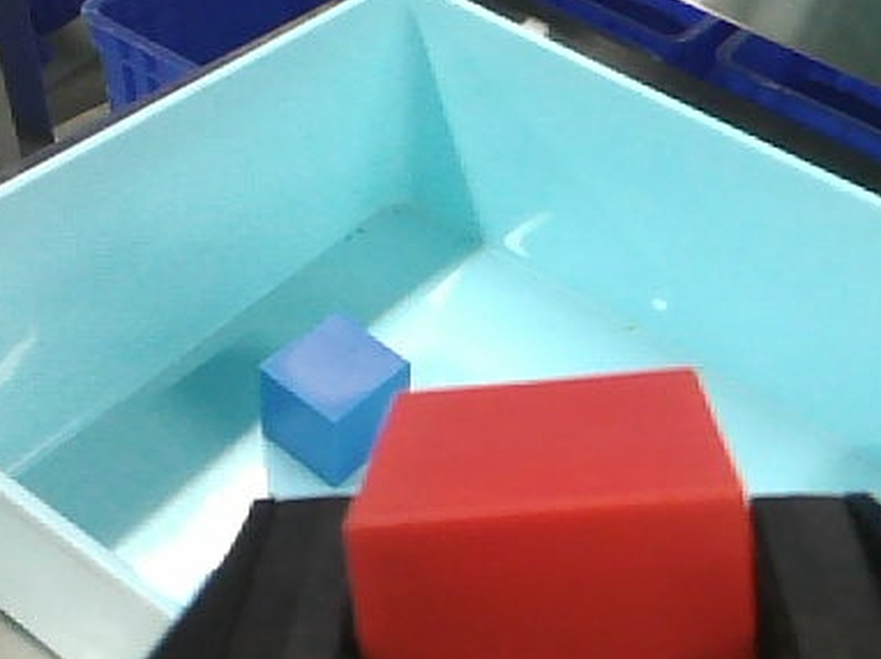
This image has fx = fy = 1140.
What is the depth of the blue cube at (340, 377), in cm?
36.7
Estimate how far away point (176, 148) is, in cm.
35.7
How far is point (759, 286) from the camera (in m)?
0.395
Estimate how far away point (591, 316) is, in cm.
44.4
